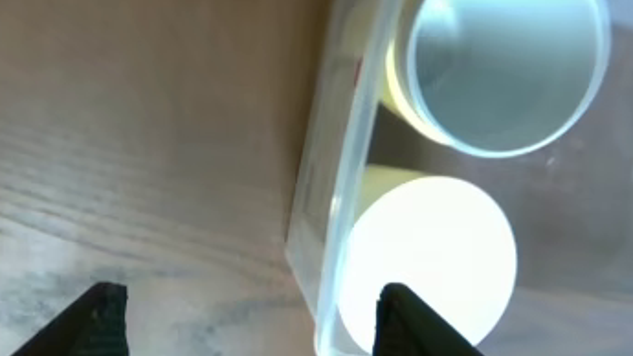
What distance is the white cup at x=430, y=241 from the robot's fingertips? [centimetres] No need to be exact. Roughly 16 cm.
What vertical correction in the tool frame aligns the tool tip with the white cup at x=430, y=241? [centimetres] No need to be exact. Down by 8 cm.
